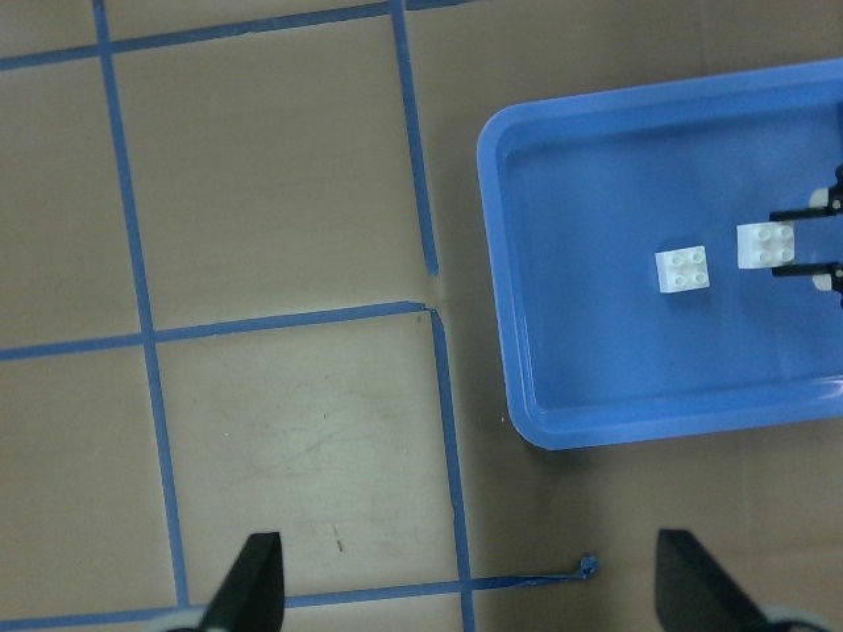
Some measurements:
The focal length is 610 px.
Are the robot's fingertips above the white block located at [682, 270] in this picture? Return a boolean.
false

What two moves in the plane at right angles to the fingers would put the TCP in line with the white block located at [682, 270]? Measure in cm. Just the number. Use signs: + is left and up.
(-18.6, 5.9)

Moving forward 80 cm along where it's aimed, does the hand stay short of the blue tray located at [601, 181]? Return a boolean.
false

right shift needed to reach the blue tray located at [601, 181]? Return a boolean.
true

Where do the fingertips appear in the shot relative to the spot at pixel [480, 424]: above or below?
below

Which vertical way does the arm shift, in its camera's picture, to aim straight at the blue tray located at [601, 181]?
up

